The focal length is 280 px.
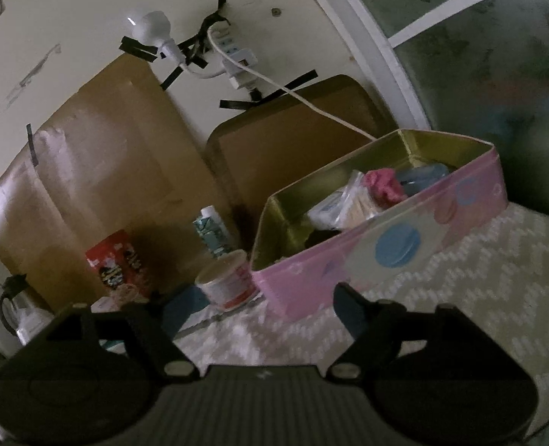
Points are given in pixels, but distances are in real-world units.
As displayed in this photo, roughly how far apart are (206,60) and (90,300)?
706 mm

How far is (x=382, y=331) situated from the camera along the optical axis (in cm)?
7.4

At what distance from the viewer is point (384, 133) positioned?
531mm

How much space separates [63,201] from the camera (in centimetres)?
57.7

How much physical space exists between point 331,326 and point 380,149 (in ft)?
1.276

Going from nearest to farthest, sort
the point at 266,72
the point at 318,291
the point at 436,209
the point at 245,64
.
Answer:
the point at 436,209
the point at 318,291
the point at 245,64
the point at 266,72

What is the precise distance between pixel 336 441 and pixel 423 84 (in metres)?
0.602

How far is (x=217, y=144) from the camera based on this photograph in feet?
1.857

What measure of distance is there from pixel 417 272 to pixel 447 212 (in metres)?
0.066

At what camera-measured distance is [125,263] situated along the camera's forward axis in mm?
528

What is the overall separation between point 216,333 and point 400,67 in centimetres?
59.5

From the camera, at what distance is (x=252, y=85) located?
0.550 meters

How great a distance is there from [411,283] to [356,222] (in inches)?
4.26

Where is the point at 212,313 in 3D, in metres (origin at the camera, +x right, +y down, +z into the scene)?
(-0.090, 0.135, 0.394)

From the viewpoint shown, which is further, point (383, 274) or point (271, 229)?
point (271, 229)

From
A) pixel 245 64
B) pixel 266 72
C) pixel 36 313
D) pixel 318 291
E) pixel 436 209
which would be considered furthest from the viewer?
pixel 266 72

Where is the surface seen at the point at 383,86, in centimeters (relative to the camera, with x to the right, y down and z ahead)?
(24.2, -29.8, 53.3)

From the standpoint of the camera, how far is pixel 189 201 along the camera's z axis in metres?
0.602

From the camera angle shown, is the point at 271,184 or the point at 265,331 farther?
the point at 271,184

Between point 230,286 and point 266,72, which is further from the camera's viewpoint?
point 266,72

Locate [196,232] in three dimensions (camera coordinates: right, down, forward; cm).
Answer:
(-17.6, 2.2, 62.1)

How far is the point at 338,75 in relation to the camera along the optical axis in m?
0.527

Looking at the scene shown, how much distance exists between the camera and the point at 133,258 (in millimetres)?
567
